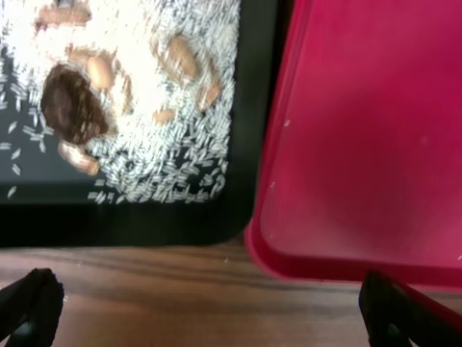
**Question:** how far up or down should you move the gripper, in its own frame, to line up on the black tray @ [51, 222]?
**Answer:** Down by 0.038 metres.

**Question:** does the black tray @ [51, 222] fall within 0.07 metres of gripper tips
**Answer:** No.

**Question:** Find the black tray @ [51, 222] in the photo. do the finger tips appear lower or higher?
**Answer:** Lower.

